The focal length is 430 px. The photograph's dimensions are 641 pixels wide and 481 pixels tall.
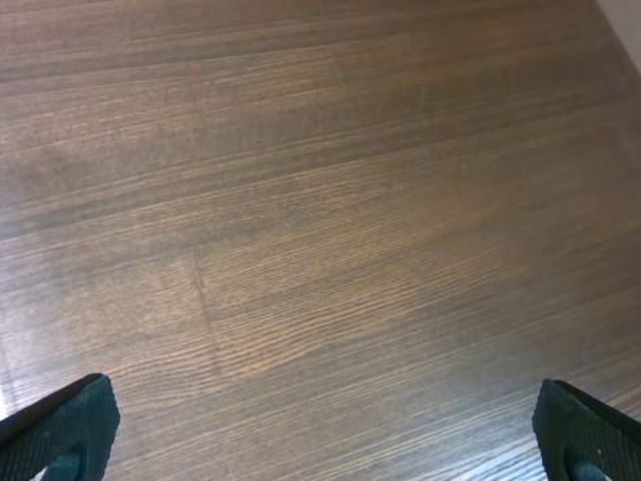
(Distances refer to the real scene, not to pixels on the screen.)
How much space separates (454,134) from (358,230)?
0.135 meters

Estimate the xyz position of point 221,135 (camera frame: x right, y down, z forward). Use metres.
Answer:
(-0.083, -0.087, 0.360)

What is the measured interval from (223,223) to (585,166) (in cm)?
34.3

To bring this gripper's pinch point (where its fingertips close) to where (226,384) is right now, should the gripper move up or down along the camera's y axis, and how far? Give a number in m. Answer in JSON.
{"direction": "down", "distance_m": 0.068}

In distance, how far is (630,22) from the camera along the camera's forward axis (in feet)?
1.488

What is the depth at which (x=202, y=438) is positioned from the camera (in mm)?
297

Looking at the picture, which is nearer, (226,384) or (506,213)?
(226,384)

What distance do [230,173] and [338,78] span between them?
13.6 cm

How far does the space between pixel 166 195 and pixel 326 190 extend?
12.8cm

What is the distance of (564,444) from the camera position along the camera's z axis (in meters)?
0.083

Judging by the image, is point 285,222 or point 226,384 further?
point 285,222

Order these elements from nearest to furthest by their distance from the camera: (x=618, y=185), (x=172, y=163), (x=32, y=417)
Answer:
(x=32, y=417), (x=172, y=163), (x=618, y=185)

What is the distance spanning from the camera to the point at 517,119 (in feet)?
1.354

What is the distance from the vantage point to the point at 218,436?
299 mm

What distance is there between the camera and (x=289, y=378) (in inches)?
12.44

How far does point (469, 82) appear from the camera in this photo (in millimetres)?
416

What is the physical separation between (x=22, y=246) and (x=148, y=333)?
0.367ft

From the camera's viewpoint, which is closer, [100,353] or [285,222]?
[100,353]

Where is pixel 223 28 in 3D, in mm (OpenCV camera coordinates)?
(-87, -191, 389)

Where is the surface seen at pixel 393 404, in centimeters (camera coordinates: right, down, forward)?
(5.4, 12.2, 32.2)

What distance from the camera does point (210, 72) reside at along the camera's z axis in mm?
375

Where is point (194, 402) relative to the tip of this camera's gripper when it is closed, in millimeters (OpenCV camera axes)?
(-89, 79, 207)

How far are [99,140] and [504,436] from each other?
15.34 inches

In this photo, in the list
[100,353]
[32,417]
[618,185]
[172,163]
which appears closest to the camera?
[32,417]

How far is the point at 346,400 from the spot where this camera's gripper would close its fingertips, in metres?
0.239

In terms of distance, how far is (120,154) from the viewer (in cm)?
34.2

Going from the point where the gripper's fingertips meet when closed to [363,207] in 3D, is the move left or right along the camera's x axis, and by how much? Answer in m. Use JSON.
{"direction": "right", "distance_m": 0.036}
